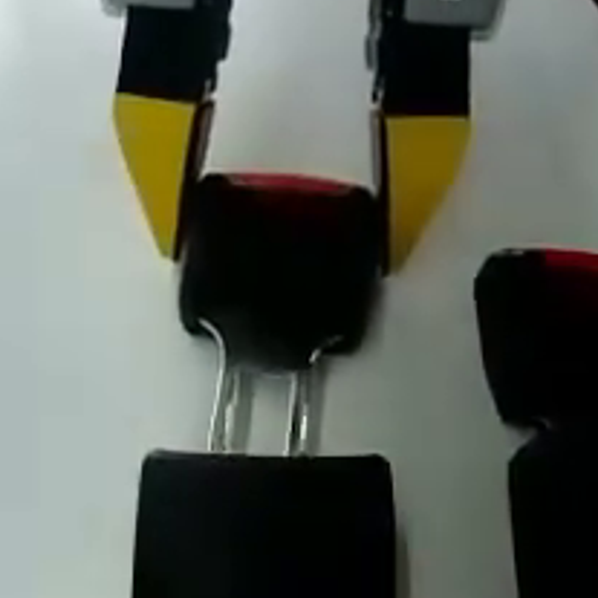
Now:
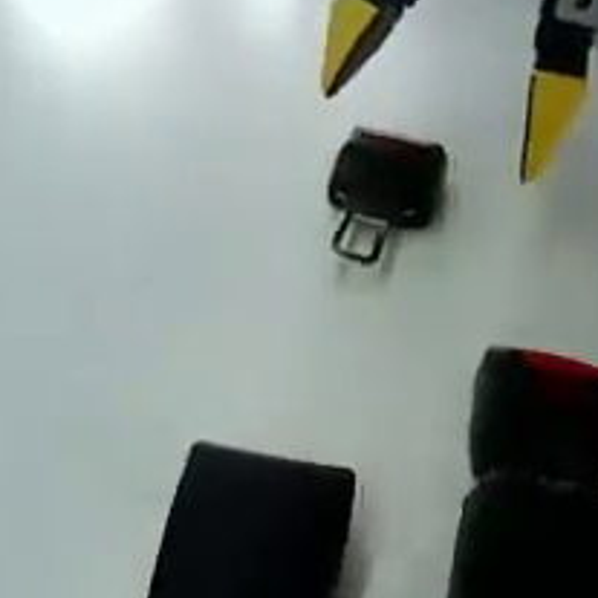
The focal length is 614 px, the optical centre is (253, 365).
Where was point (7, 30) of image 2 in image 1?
out of view
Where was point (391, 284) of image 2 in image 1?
hidden
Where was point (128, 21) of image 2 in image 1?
out of view
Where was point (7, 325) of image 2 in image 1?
out of view
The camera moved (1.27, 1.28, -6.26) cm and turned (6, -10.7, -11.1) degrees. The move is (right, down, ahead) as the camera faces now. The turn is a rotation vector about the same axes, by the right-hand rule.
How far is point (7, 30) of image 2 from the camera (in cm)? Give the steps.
Match in image 1: out of view, so can't triangulate
Depth: about 46.7 cm
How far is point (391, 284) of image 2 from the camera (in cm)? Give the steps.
Match in image 1: hidden, so can't triangulate
Depth: about 24.7 cm
